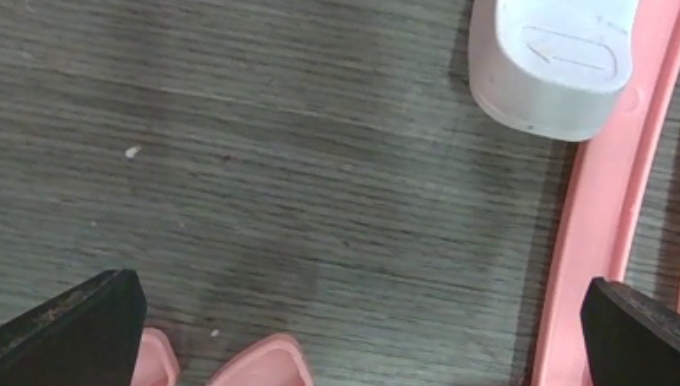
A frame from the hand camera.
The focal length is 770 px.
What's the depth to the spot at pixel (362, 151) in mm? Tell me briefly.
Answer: 173 millimeters or so.
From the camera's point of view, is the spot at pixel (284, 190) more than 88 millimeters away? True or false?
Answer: true
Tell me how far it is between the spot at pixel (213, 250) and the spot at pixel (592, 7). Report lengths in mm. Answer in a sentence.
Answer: The distance is about 96 millimeters.
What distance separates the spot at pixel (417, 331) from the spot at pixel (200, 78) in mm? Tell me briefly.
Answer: Straight line: 77 millimeters.
